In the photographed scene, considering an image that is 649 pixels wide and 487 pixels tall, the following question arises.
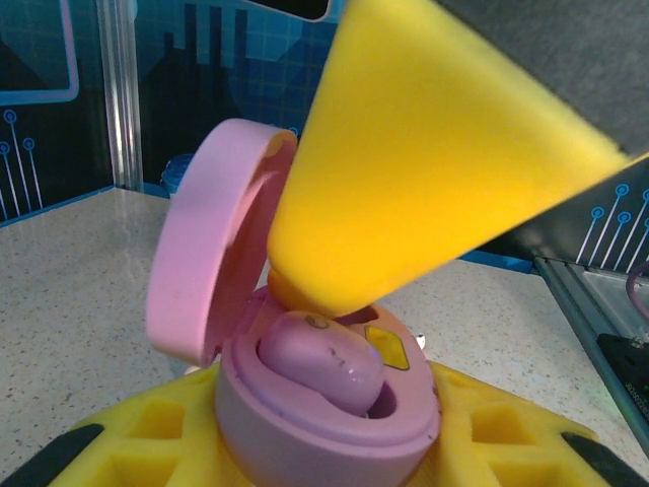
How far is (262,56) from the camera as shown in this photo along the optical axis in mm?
616

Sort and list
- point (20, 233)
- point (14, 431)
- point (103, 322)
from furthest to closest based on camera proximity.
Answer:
point (20, 233) > point (103, 322) > point (14, 431)

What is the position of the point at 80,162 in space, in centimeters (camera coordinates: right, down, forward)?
(-40.3, -13.2, 64.7)

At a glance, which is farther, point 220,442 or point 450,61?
point 220,442

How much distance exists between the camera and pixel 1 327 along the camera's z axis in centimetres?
33.6

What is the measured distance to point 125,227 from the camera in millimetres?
541

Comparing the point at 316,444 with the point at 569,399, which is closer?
the point at 316,444

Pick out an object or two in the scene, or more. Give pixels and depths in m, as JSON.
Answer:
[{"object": "pink case", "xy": [305, 437], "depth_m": 0.051}]

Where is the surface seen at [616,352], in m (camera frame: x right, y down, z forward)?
(0.296, 0.111, 0.397)

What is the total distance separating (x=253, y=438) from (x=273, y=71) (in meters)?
0.644

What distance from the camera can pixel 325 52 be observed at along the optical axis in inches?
23.34

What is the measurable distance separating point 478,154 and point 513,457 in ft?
0.141

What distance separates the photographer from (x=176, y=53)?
0.645 metres

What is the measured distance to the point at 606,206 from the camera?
1.889 ft

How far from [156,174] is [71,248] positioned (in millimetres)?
298

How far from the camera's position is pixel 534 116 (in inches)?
1.48

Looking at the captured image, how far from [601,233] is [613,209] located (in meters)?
0.039

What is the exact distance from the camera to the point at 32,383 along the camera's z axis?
11.31 inches
